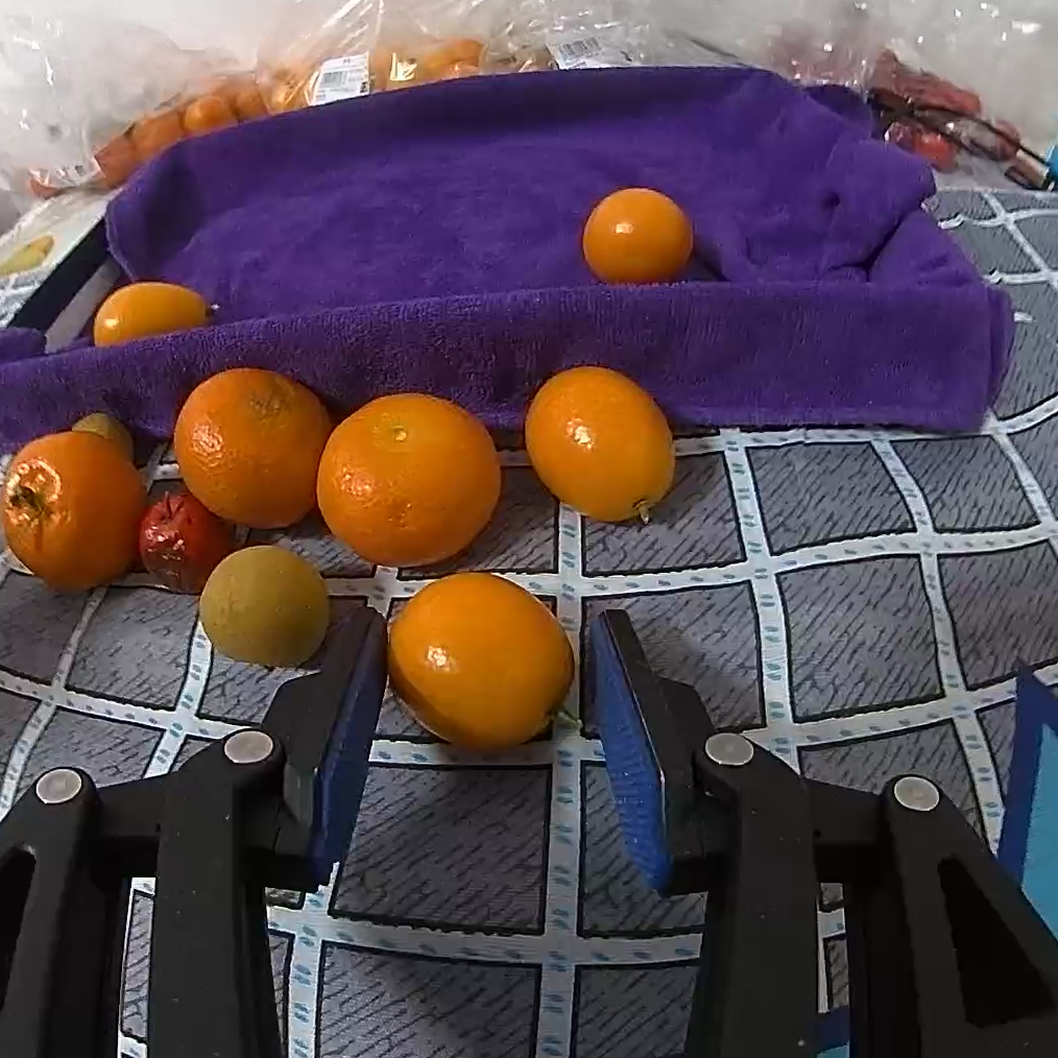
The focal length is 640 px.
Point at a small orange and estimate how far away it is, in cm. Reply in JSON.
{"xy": [481, 658], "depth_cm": 9.9}
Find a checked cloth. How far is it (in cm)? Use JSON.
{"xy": [839, 588], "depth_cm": 12.1}
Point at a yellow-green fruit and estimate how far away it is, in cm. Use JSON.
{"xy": [265, 604], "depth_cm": 12.2}
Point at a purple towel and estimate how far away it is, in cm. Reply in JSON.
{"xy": [474, 213], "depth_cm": 24.3}
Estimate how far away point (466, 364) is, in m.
0.153
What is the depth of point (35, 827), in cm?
5.3
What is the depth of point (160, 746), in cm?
11.9
